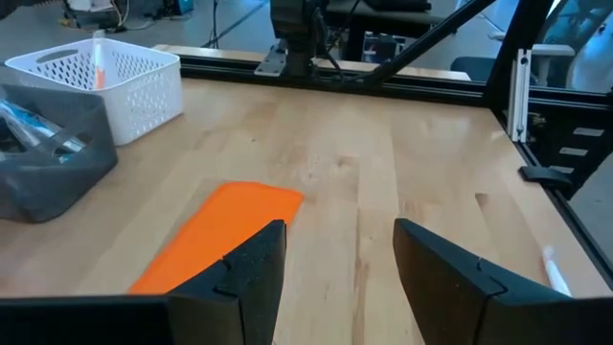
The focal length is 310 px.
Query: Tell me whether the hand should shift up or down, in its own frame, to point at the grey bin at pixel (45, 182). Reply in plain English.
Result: You'd move down.
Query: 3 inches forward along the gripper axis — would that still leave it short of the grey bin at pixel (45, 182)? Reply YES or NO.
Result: YES
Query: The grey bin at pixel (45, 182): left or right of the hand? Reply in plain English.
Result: I'd say left.
